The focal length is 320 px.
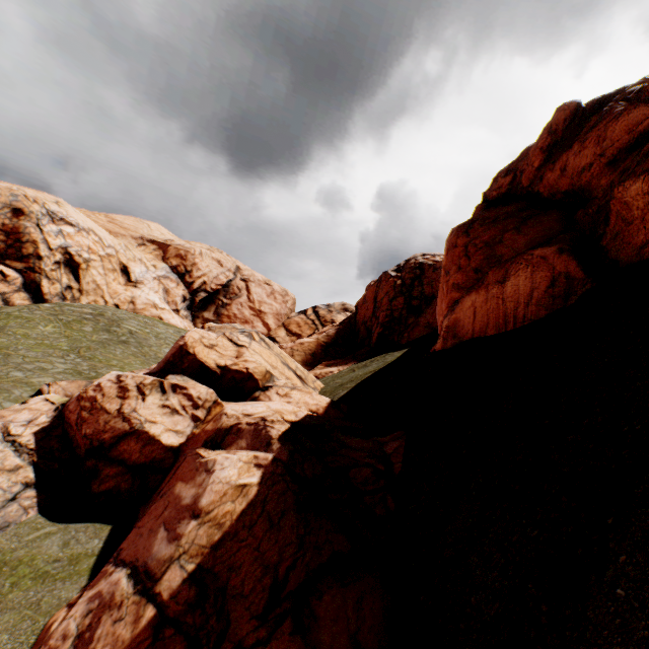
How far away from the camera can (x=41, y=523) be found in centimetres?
1059

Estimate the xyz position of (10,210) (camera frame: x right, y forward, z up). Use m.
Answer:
(-31.37, 32.44, 11.40)

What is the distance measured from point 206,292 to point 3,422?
4589cm

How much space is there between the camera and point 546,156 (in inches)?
505

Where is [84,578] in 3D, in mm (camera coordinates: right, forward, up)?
(-6346, 8586, -6721)

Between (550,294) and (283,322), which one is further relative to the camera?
(283,322)

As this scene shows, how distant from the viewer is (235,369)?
661 inches

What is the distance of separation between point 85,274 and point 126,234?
67.8ft

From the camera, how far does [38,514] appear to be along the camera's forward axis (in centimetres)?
1091

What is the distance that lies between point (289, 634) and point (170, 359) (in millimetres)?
12751

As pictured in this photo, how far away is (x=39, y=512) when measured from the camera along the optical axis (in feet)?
36.1

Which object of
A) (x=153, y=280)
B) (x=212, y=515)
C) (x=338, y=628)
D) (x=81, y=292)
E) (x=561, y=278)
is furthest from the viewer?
(x=153, y=280)

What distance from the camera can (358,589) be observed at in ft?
21.9

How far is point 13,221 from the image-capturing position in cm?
3238

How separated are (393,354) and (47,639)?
68.7 ft

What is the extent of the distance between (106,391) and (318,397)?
9.47 m

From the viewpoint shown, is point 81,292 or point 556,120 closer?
point 556,120

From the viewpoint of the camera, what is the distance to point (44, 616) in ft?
24.7

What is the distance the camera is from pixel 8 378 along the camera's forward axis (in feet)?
59.6

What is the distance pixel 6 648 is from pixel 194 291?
173ft

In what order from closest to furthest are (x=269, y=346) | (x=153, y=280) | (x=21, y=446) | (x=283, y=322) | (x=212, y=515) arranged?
(x=212, y=515), (x=21, y=446), (x=269, y=346), (x=153, y=280), (x=283, y=322)

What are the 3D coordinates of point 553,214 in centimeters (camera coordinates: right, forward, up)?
(922, 1309, 444)

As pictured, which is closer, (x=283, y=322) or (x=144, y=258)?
(x=144, y=258)
